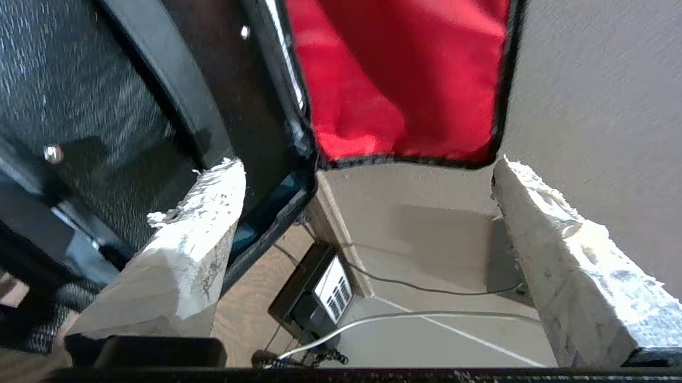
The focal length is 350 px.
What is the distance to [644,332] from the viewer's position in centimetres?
6.3

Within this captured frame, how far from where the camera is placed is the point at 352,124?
13.21 inches

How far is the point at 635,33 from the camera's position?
22.2cm

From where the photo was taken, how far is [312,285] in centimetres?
63.0

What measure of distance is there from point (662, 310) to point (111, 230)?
26.1 centimetres

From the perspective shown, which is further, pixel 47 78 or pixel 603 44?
pixel 603 44

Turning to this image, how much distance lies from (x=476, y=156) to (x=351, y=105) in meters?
0.123

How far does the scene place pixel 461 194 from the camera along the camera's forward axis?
404 mm

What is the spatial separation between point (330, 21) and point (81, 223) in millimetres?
226

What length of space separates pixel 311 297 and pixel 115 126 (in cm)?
47.8

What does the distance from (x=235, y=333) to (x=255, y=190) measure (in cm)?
35.3

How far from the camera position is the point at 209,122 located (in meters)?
0.257

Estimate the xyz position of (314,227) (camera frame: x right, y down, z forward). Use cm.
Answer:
(-5.0, 6.8, 65.4)

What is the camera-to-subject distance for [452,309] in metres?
0.648

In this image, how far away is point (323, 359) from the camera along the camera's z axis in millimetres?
741

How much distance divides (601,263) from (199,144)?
0.245 metres

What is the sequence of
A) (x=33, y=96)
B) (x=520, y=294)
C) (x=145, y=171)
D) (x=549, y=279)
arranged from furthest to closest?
(x=520, y=294) → (x=145, y=171) → (x=33, y=96) → (x=549, y=279)

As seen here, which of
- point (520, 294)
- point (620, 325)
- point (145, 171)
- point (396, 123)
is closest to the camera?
point (620, 325)

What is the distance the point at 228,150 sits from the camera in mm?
280

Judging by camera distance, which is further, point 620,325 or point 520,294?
point 520,294

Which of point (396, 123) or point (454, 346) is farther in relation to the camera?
point (454, 346)

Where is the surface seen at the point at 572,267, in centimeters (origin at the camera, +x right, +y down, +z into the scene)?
(5.3, 1.8, 7.9)

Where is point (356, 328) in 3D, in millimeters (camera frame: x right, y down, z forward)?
(34, 307, 778)
